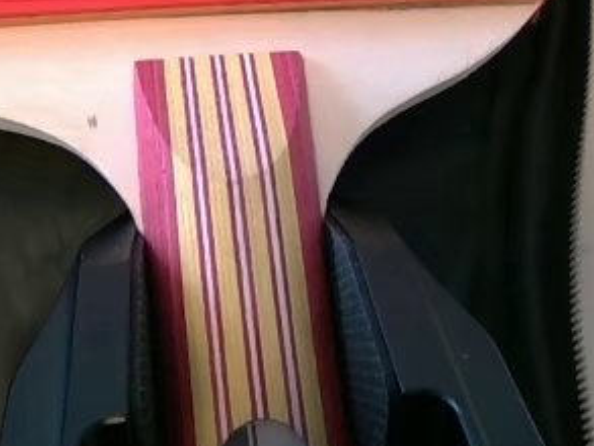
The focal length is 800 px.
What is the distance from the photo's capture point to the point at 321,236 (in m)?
0.116

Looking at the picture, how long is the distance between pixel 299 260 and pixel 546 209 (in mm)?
63

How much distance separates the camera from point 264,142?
115 mm

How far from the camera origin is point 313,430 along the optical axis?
11.0cm

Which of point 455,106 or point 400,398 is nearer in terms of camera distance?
point 400,398

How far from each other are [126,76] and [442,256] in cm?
6.8

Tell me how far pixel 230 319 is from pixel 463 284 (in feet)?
0.186

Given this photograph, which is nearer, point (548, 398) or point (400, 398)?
point (400, 398)

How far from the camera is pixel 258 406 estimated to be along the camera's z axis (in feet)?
0.358

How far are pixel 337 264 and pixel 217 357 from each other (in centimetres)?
2.1

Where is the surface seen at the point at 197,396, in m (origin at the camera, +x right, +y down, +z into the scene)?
(-0.014, 0.024, 0.109)

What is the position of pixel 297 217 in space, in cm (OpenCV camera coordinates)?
(0.0, -0.1, 11.4)

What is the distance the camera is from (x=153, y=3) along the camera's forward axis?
12.1cm

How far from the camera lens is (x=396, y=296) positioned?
10.0 centimetres

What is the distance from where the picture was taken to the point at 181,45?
0.121 meters

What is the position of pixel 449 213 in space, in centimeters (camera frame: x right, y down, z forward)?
(2.8, -0.2, 15.1)

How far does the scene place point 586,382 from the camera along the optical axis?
15.2 cm

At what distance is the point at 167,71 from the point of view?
117mm

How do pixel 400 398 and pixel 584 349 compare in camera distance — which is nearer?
pixel 400 398

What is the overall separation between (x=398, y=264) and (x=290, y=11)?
4.5cm
